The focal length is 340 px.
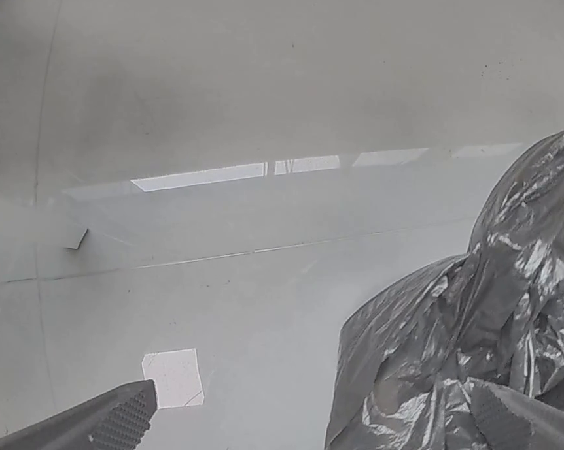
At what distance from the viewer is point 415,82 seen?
0.397m

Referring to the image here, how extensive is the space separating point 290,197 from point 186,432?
270 millimetres

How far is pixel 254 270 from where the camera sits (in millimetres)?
346

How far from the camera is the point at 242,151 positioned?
14.52 inches

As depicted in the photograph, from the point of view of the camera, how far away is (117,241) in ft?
1.132

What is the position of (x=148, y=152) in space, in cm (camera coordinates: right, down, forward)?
(-15.0, -8.1, 36.4)

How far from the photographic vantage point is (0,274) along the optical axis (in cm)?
33.1

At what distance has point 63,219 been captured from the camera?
0.974 feet

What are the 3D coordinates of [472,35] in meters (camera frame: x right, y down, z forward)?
(0.282, -0.286, 0.420)

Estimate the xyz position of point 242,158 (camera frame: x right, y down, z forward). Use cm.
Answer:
(-4.4, -7.3, 36.7)

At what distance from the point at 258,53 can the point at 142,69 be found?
14.5 centimetres

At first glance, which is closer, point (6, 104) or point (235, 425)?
point (235, 425)

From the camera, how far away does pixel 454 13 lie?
1.399 ft

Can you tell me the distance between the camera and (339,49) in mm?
399

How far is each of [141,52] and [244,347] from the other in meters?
0.373

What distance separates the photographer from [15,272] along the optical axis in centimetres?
33.3

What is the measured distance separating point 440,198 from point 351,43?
22.9cm

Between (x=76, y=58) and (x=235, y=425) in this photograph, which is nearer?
(x=235, y=425)

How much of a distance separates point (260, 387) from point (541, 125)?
512mm

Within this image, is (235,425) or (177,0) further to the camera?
(177,0)

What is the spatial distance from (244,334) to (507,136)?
0.417 m
